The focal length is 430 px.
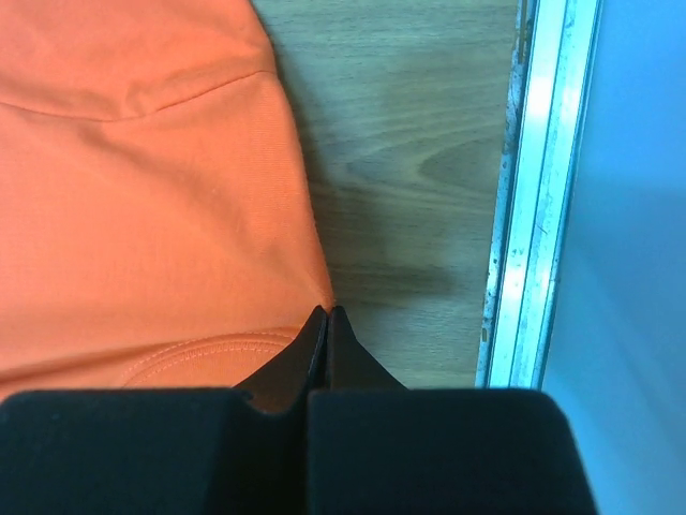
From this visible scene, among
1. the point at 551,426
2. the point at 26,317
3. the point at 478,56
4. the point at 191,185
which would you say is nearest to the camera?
the point at 551,426

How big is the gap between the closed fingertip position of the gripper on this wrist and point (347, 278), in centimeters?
3.4

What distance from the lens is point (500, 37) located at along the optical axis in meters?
0.144

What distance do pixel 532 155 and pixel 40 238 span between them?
8.16 inches

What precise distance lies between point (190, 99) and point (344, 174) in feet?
0.211

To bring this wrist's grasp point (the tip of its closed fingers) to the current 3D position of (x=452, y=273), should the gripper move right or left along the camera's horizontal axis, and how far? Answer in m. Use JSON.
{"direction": "right", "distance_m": 0.049}

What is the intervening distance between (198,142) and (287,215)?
0.044 meters

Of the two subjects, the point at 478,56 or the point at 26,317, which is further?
the point at 26,317

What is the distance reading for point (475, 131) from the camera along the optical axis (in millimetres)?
155

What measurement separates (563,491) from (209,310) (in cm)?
17.1

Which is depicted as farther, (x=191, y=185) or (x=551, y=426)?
(x=191, y=185)

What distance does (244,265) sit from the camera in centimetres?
17.5

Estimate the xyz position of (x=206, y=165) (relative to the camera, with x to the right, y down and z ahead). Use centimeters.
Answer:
(-5.4, -3.7, 16.5)

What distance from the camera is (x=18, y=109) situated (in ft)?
0.546

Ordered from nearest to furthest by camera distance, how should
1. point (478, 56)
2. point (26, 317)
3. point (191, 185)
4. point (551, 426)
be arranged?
point (551, 426) < point (478, 56) < point (191, 185) < point (26, 317)

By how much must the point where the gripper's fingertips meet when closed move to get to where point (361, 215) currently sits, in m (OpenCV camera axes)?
(0.012, -0.038, 0.022)

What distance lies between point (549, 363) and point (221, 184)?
15.0cm

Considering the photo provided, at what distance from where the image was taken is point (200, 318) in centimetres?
18.4

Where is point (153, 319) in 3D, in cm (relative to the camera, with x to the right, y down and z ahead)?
(-8.5, 2.6, 18.8)

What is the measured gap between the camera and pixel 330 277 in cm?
18.2

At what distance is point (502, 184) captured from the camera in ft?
0.521

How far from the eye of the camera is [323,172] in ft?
0.550

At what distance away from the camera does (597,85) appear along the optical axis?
0.138 m

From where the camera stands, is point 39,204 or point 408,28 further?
point 39,204

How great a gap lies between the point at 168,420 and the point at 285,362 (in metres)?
0.063

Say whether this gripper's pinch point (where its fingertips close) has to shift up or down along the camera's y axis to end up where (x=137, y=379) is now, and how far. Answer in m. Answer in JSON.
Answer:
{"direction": "down", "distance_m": 0.036}

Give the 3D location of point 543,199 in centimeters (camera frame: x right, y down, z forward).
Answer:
(7.4, -2.3, 15.6)
